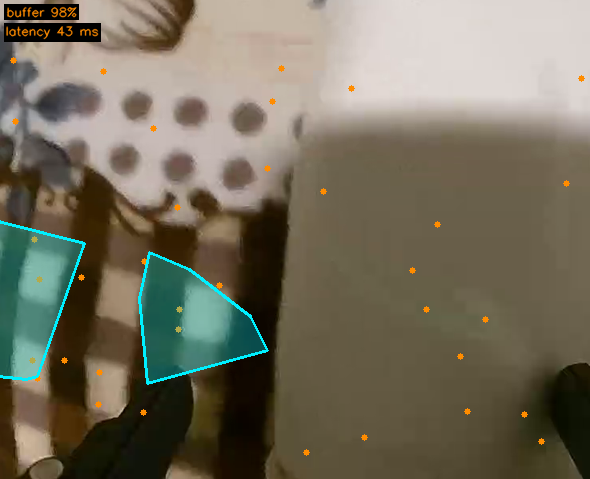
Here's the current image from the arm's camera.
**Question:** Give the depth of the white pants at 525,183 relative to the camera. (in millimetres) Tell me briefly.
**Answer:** About 122 millimeters.

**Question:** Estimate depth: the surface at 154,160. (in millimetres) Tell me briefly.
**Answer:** 186 millimeters, roughly.

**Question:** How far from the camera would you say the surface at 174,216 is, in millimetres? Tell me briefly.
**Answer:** Around 184 millimeters.

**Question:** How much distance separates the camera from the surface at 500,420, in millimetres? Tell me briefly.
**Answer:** That's 113 millimeters.

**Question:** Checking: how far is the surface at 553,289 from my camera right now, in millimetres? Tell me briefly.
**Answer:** Approximately 118 millimeters.

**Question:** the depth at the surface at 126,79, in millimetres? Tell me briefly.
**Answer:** Close to 191 millimeters.

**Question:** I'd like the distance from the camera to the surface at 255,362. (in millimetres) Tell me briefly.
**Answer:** Depth: 177 millimeters.

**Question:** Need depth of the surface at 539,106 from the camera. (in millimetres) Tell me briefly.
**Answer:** I'd say 126 millimeters.

